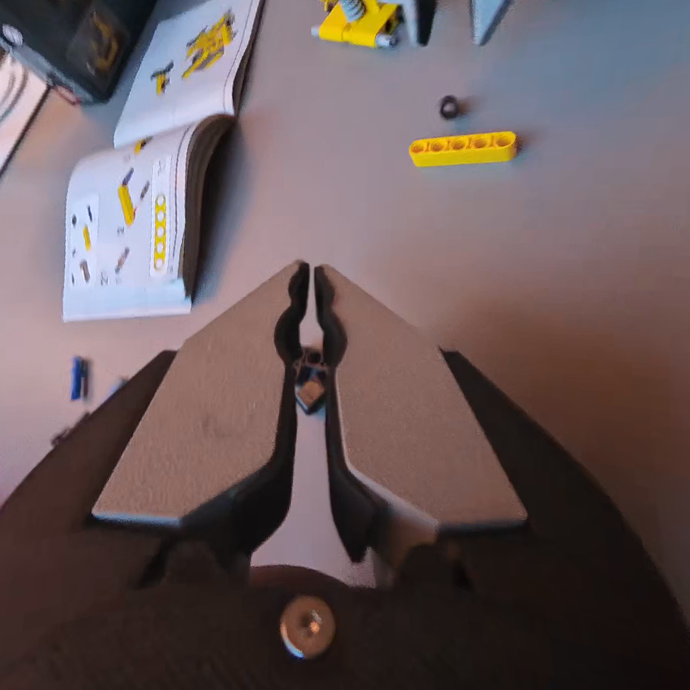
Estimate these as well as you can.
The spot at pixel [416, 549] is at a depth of 0.06 m.
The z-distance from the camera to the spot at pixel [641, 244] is 0.14 m.
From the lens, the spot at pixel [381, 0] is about 0.21 m away.
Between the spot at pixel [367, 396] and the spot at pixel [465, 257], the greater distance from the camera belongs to the spot at pixel [465, 257].
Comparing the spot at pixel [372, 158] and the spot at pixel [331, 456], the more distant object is the spot at pixel [372, 158].
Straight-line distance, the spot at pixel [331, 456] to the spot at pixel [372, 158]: 0.16 m.
